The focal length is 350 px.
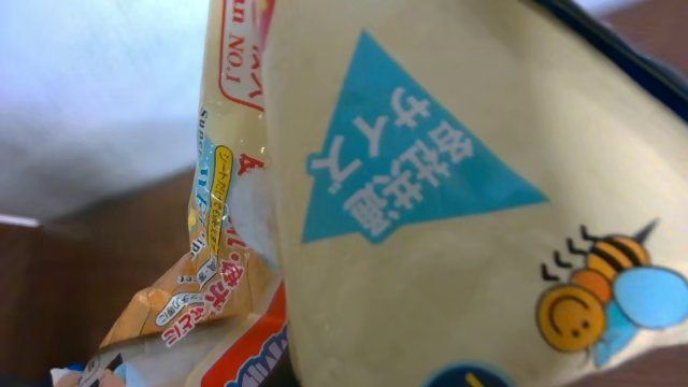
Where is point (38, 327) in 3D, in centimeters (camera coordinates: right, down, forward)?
(-43.2, 19.3, 49.3)

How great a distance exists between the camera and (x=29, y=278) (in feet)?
1.846

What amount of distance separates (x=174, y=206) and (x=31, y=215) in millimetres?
419

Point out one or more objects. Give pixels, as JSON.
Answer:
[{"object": "packet", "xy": [430, 216]}]

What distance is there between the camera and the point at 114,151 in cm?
38.7

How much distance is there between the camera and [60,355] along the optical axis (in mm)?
433

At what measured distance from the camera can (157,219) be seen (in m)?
0.379

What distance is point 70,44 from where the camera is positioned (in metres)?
0.224

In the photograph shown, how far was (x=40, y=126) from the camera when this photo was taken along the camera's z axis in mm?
333

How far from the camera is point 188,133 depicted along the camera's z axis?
0.344 m

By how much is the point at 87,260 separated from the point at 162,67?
0.353 metres

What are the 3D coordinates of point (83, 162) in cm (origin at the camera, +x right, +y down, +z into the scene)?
(-31.4, -3.6, 42.1)

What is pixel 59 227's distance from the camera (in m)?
0.556

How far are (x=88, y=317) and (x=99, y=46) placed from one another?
1.143ft

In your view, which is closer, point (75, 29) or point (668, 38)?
point (668, 38)

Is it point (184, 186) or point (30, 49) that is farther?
point (184, 186)

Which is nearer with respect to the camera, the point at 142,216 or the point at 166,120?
the point at 166,120

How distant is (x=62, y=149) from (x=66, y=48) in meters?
0.208
